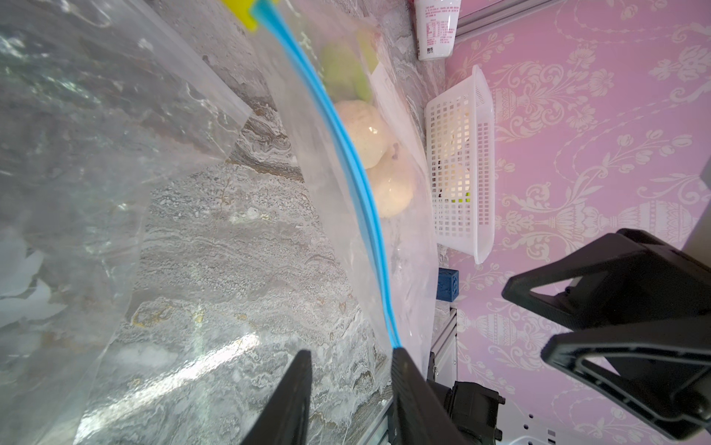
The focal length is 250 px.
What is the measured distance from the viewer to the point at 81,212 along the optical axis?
0.137 metres

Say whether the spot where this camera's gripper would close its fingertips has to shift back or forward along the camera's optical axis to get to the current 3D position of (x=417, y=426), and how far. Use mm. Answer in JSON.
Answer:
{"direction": "back", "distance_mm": 31}

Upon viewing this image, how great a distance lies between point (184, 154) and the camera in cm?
17.7

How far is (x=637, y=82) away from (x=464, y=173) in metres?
0.405

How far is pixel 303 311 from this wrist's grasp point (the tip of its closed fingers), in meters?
0.185

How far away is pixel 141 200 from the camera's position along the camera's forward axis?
0.519ft

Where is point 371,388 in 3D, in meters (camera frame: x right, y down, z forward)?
(0.028, 0.238, 0.374)

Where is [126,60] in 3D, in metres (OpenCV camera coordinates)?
(-0.139, -0.090, 0.152)

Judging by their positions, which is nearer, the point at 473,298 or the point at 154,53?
the point at 154,53

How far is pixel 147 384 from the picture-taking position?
0.528 ft

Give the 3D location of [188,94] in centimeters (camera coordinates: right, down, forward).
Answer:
(-11.8, -8.4, 17.9)

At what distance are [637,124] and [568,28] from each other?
0.242 metres

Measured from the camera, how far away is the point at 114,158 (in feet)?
0.485

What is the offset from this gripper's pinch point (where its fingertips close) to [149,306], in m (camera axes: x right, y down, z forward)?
(-0.132, 0.003, 0.067)

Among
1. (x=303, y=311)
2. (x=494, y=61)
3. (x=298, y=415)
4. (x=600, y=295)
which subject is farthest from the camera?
(x=494, y=61)

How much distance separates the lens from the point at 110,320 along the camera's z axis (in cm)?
14.7

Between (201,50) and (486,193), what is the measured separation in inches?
26.30

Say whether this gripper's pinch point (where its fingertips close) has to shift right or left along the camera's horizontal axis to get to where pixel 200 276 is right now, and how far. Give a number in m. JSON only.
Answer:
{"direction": "left", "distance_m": 0.114}

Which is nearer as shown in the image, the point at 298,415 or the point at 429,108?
the point at 298,415

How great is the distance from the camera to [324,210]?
0.283 m

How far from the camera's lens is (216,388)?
0.641 ft

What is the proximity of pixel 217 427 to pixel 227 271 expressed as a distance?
0.375ft

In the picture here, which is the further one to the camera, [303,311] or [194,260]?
[303,311]

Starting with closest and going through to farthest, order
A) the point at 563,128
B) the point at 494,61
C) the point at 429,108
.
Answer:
1. the point at 429,108
2. the point at 563,128
3. the point at 494,61

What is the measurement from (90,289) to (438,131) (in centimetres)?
52.7

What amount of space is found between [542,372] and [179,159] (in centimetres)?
86.0

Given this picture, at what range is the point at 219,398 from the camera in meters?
0.197
